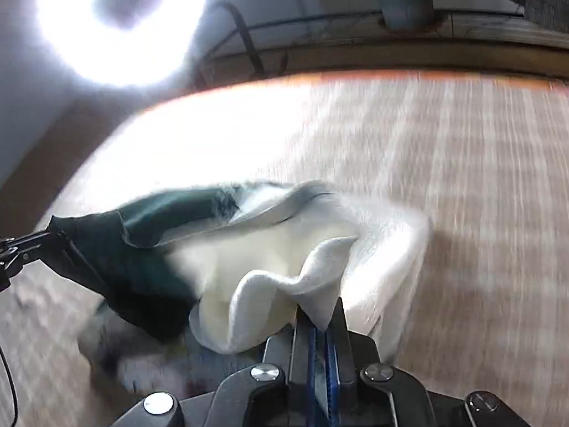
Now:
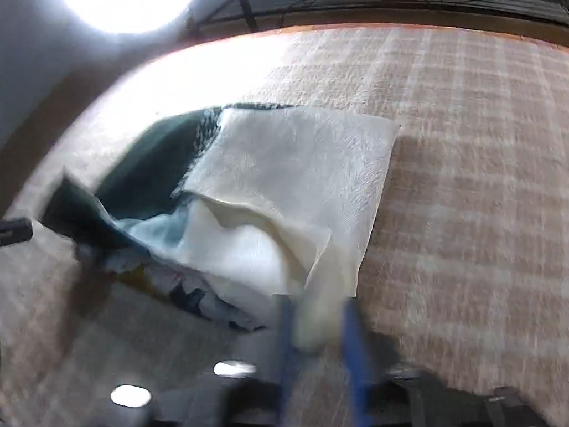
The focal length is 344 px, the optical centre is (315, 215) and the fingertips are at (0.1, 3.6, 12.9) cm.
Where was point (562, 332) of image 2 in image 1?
out of view
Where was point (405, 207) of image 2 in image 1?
[439, 325]
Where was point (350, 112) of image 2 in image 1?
[375, 199]
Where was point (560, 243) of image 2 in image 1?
out of view
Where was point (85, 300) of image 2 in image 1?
[97, 405]
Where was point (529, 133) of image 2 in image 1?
[568, 221]
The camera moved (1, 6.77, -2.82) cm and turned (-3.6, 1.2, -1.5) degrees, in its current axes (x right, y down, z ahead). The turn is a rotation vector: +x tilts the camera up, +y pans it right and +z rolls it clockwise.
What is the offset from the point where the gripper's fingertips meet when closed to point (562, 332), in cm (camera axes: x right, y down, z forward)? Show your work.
Match in image 1: out of view, so can't triangulate
Depth by eye ≈ 15.8 cm
Right of the camera ≈ 14.8 cm
Down from the camera ≈ 7.0 cm
Offset = (right, down, depth) − fingertips = (14.8, 7.0, 15.8) − (0.1, 3.6, 12.9) = (14.7, 3.4, 2.9) cm
Between the fingers? no
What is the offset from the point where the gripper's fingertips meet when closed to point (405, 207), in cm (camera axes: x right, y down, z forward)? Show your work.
Match in image 1: (439, 325)
Lens distortion: too large to triangulate
Depth by eye ≈ 23.6 cm
Right of the camera = (x − centre x) × depth ÷ focal length = (405 − 315) × 23.6 ÷ 344 = 6.2 cm
Down from the camera = (y − centre y) × depth ÷ focal length = (207 − 215) × 23.6 ÷ 344 = -0.5 cm
Offset = (right, down, depth) − fingertips = (6.2, -0.5, 23.6) − (0.1, 3.6, 12.9) = (6.1, -4.1, 10.7) cm
Between the fingers? no
